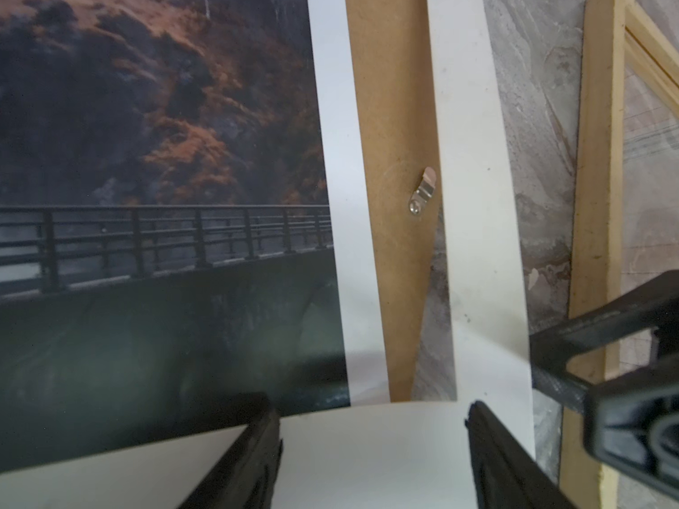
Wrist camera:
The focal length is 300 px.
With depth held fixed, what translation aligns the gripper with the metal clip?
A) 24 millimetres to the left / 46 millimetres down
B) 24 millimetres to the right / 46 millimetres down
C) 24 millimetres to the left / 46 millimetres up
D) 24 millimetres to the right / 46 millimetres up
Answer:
D)
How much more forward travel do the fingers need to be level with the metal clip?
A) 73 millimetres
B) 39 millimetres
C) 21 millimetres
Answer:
A)
